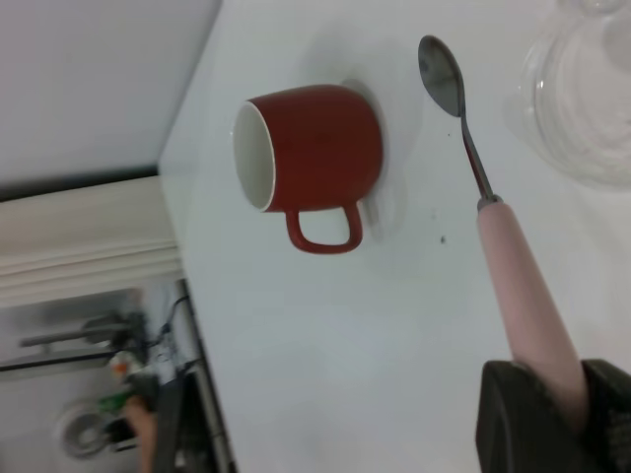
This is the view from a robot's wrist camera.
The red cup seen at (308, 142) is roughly 0.106 metres across.
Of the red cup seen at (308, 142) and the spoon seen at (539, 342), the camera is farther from the red cup.
